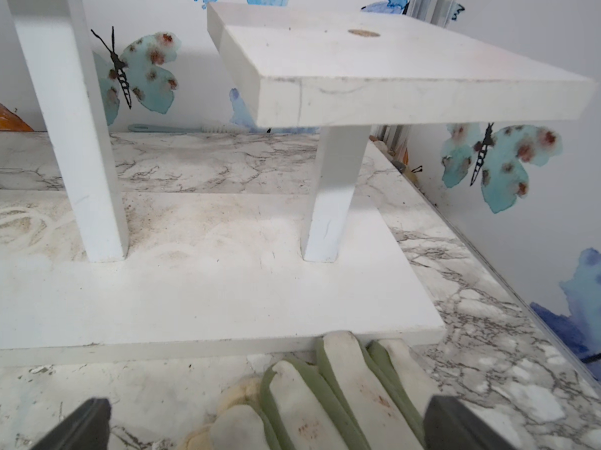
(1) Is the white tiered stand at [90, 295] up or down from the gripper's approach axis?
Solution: down
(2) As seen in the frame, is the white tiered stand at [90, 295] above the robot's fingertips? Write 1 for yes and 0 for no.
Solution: 1
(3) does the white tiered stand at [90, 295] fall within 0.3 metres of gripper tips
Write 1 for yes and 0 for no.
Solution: 1
